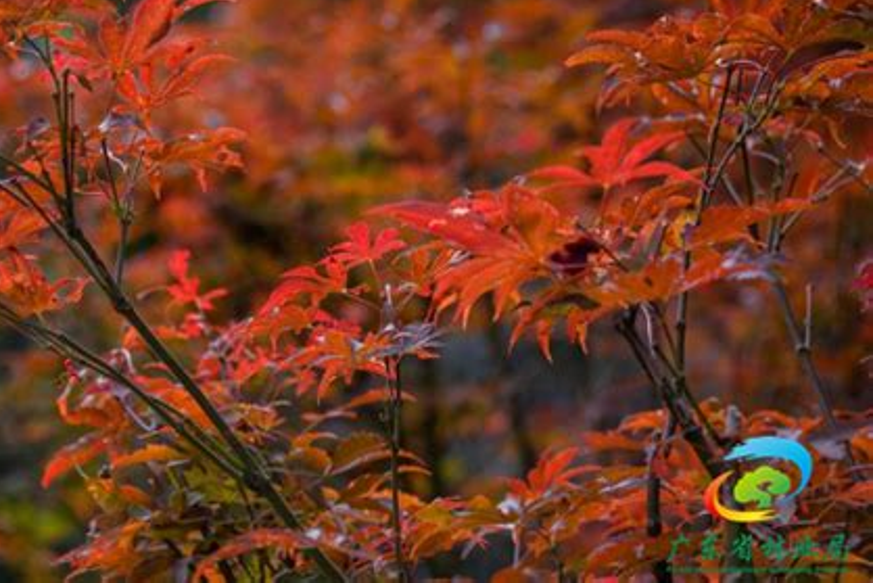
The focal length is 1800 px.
Query: What is the depth value of the maple leaf at (619, 159)?
(A) 81.2 cm
(B) 134.5 cm
(C) 222.9 cm
(D) 369.4 cm
Result: A
